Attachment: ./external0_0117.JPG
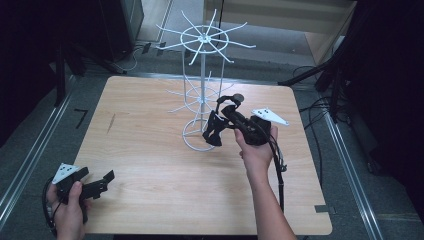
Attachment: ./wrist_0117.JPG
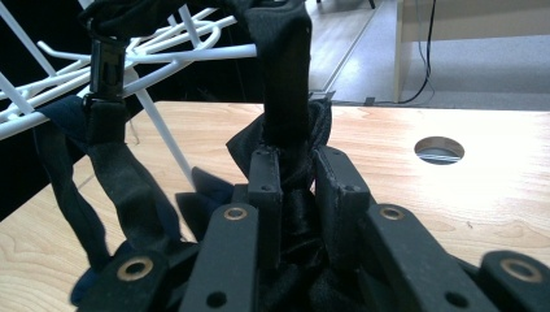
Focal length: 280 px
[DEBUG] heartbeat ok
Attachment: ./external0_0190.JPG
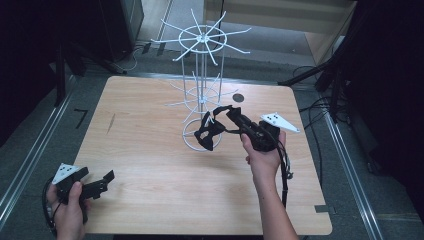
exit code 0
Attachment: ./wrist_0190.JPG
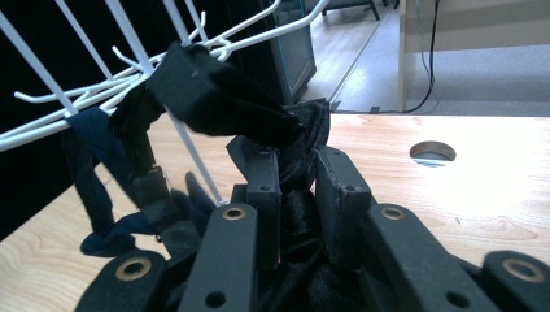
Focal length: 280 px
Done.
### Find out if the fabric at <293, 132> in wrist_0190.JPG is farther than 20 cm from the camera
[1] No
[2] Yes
[1] No

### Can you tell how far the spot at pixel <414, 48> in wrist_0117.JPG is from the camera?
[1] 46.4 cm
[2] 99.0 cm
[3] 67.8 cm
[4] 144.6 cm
[4] 144.6 cm

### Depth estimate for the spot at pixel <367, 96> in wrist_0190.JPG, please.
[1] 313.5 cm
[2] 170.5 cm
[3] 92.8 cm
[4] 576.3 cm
[2] 170.5 cm

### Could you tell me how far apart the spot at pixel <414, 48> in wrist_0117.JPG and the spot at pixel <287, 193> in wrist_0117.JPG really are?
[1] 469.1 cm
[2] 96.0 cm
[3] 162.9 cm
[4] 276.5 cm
[3] 162.9 cm

